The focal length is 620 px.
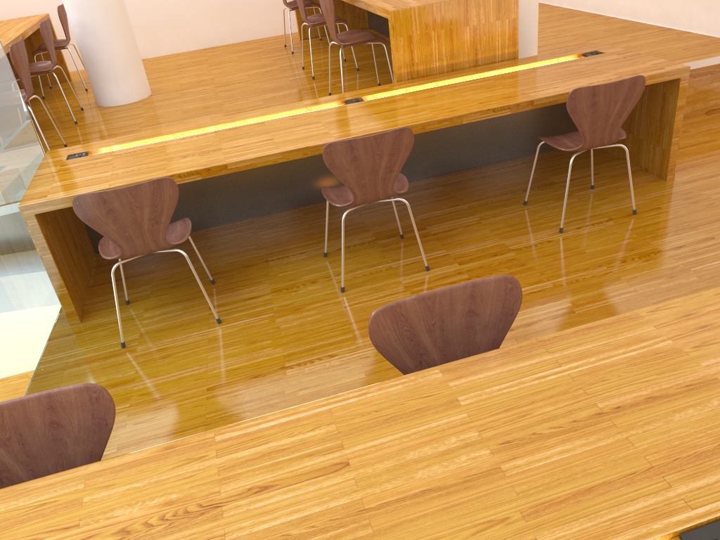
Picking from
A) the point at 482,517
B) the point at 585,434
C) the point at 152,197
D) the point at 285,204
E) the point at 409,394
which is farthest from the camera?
the point at 285,204

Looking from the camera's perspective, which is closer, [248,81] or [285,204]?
[285,204]

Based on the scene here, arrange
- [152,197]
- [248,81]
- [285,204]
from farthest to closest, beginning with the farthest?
[248,81], [285,204], [152,197]

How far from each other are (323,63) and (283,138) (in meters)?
2.60

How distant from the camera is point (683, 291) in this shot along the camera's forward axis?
8.25 feet

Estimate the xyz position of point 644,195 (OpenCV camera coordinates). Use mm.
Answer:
(1495, -390, 3277)

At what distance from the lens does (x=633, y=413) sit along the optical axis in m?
1.19

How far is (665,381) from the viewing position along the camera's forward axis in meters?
1.25

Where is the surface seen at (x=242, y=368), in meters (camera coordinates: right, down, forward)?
(-0.46, 0.38, 2.44)

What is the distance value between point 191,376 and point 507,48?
2570mm

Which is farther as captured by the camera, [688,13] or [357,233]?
[688,13]

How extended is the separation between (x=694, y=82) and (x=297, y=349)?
327cm

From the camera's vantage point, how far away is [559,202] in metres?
3.33

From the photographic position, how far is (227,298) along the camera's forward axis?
2.90m

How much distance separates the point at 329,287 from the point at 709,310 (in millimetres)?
1719

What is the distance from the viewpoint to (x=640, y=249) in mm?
2826

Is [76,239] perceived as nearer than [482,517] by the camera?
No

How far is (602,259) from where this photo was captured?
2791mm

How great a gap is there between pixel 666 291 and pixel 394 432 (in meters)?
1.77

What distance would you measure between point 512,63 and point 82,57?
3.22 metres

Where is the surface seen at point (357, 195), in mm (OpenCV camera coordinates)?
(-10, -319, 2653)

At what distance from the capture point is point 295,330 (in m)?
2.61

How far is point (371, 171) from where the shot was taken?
102 inches
